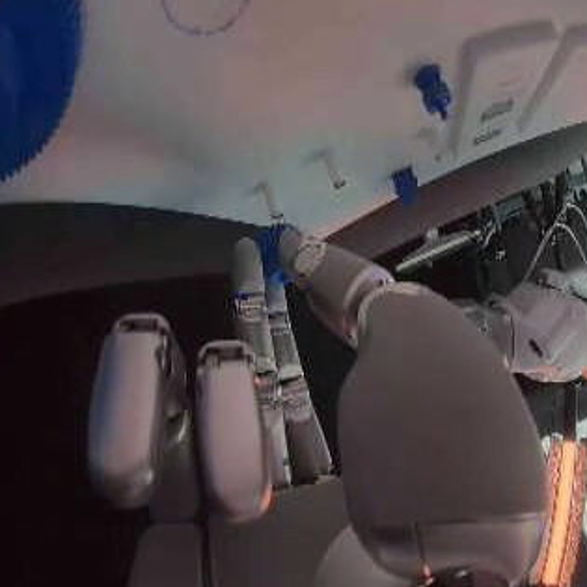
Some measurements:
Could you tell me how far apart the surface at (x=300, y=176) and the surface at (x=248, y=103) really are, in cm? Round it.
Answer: 7 cm.
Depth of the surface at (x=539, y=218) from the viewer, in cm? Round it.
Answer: 48 cm.
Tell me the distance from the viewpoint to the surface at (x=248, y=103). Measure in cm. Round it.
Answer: 9 cm.
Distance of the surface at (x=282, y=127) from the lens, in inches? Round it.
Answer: 4 in.
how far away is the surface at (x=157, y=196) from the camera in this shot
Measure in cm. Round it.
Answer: 12 cm.
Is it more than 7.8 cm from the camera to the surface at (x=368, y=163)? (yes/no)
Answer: Yes.
